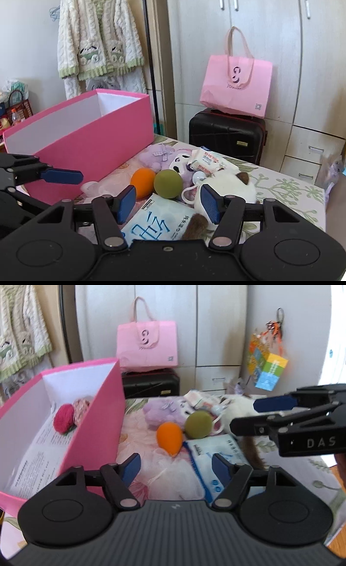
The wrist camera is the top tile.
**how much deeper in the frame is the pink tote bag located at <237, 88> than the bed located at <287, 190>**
49.6 cm

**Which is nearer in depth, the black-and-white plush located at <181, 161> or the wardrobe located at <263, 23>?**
The black-and-white plush

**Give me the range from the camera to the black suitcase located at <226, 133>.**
78.1 cm

